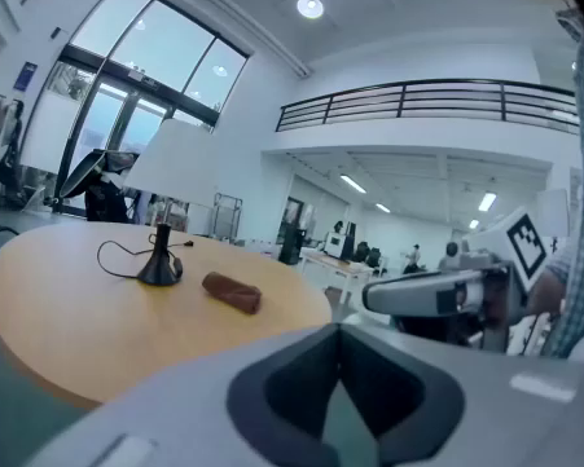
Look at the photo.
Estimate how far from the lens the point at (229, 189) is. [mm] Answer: roughly 4037 millimetres
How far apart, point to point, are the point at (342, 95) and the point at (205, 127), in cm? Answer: roughly 275.9 centimetres
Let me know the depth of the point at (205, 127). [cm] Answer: roughly 362.3 centimetres
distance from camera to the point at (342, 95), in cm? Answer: roughly 300.6 centimetres
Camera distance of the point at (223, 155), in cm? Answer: roughly 377.7 centimetres
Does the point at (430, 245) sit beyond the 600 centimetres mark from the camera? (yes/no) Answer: no
